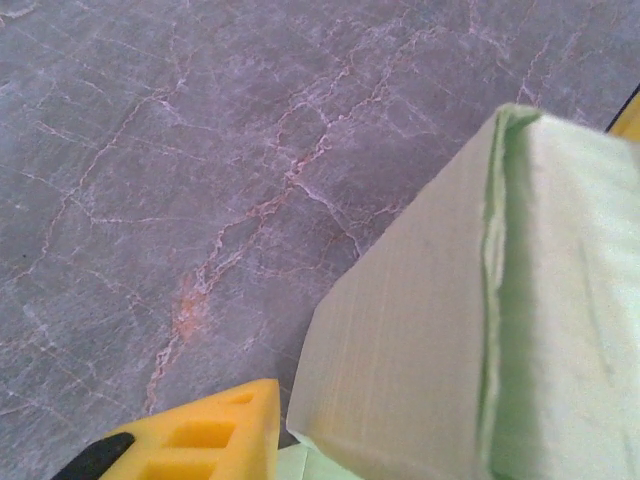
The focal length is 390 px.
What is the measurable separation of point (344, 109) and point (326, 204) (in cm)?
4.9

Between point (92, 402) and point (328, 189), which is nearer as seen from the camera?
point (92, 402)

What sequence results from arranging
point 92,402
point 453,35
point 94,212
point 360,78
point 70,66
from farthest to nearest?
point 453,35, point 360,78, point 70,66, point 94,212, point 92,402

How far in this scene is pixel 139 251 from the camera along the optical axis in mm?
128

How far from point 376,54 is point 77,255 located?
0.516 ft

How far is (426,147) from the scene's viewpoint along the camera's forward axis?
173 millimetres

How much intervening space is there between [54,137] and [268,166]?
76mm

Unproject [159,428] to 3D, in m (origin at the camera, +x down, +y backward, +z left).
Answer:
(0.032, -0.066, 0.026)

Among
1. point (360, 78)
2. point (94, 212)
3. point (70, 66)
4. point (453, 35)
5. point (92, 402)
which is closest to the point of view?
point (92, 402)

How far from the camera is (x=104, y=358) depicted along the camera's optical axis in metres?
0.114

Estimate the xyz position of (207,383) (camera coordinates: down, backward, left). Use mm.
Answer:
(43, -117, 32)

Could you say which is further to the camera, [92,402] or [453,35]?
[453,35]

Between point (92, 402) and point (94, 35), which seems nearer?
point (92, 402)

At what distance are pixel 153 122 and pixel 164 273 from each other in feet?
0.200

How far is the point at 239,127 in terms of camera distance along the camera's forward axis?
0.157 meters

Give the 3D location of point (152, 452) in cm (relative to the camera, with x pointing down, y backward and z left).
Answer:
(3.3, -6.0, 2.5)

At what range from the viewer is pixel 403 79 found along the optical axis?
0.616ft

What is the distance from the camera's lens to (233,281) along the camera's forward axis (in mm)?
131

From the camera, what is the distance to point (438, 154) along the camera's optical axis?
17.3 cm

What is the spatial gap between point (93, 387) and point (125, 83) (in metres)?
0.113

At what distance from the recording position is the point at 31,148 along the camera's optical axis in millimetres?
135

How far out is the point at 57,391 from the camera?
0.108 m

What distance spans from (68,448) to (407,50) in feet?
0.689
